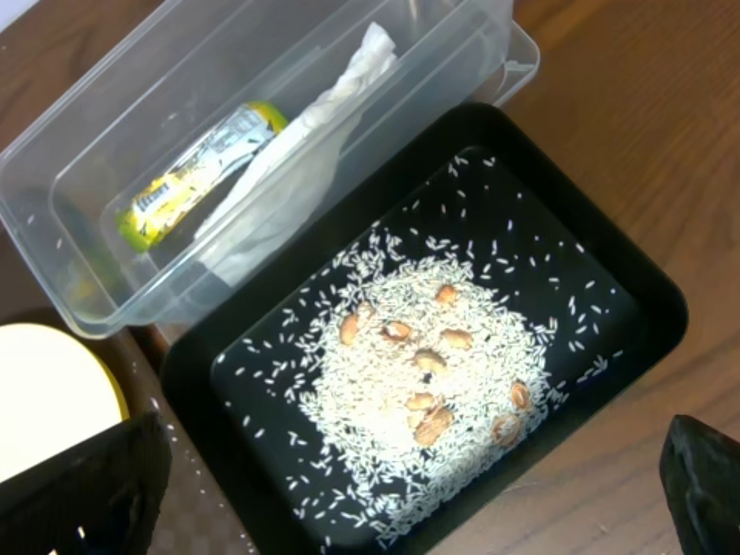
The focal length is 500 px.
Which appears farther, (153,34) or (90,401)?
(90,401)

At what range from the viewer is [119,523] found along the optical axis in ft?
0.282

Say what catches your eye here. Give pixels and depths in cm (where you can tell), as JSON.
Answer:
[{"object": "black tray", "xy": [629, 309], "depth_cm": 29.1}, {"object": "clear tub", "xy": [59, 170]}, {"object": "wrapper", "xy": [198, 162], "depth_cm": 34.9}]

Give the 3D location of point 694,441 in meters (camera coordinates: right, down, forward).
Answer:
(0.056, 0.028, 0.082)

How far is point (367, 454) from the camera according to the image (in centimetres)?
31.4

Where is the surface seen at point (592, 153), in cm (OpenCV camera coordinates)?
(14.6, -8.1, 31.6)

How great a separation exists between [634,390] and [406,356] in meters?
0.139

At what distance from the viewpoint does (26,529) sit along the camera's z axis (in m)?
0.065

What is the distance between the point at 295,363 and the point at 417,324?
0.280 ft

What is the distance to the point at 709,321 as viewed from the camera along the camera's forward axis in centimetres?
28.2

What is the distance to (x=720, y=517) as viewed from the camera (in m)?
0.077

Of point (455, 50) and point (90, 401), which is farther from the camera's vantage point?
point (90, 401)

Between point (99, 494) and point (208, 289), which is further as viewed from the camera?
point (208, 289)

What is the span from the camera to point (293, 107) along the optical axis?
370 mm

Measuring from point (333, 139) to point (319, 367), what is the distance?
145 mm

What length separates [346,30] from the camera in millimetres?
373

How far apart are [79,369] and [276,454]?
159mm

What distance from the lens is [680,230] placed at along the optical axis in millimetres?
295
